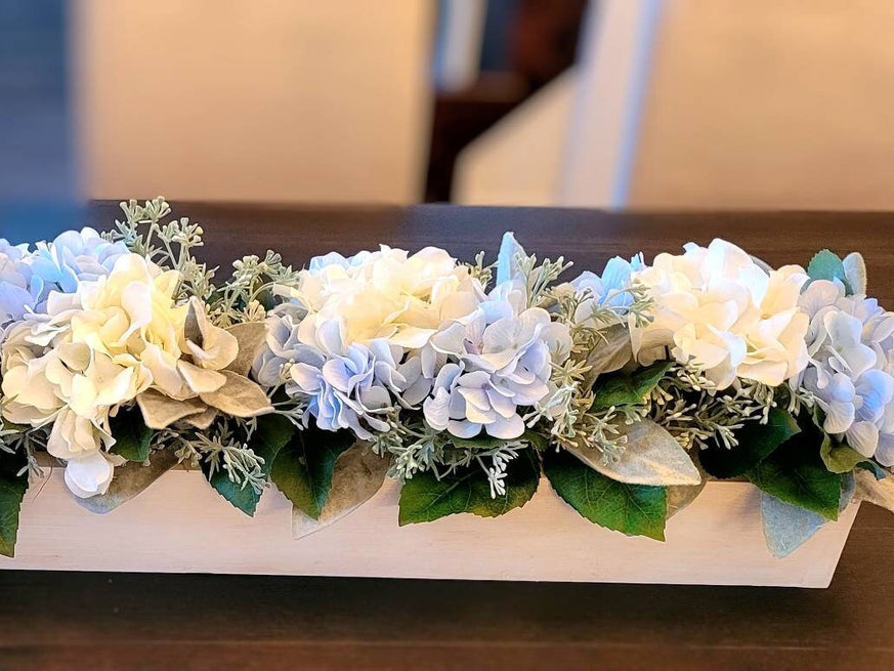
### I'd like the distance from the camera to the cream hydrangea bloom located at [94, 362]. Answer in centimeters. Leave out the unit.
105.7

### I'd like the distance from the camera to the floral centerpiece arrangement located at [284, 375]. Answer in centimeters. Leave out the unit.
109.7

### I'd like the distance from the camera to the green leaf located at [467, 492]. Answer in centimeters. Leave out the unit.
110.4

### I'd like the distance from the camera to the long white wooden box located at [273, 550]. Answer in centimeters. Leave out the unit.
115.6

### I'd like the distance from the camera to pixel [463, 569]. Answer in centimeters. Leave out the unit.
117.5

